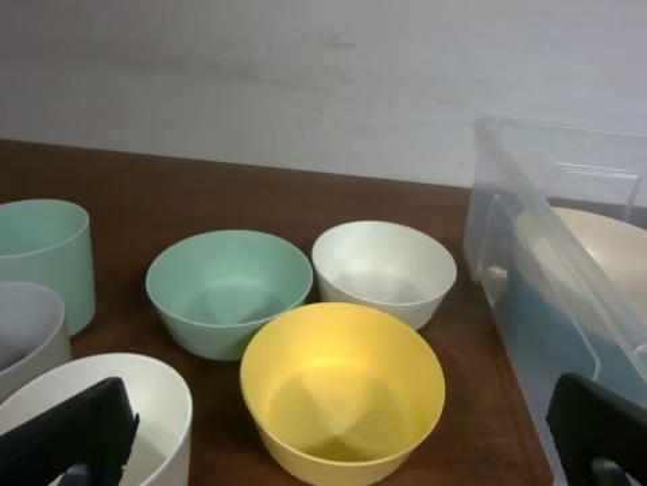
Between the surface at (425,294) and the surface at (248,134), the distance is 0.35 metres.
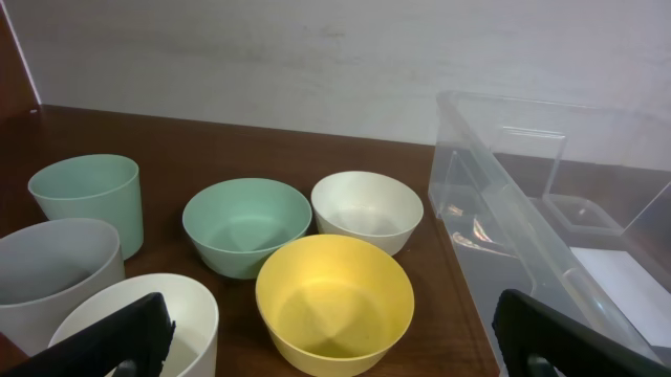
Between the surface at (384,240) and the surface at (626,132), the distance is 0.37 metres.
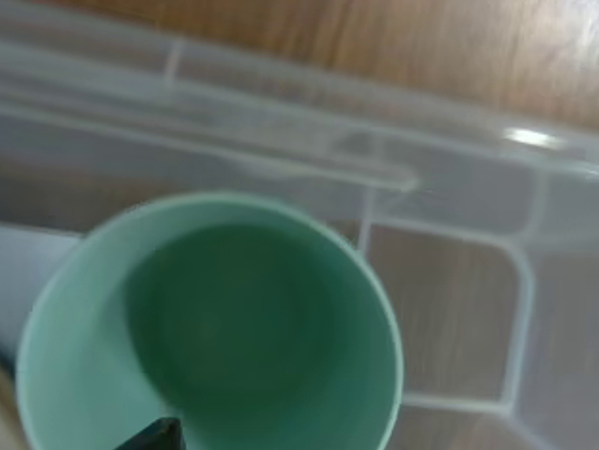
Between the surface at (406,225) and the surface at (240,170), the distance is 0.07 metres.
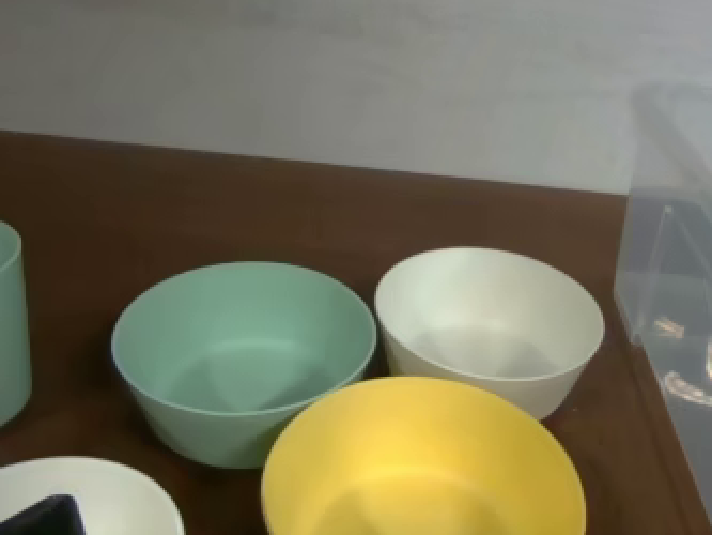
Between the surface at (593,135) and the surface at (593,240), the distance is 0.11 metres.
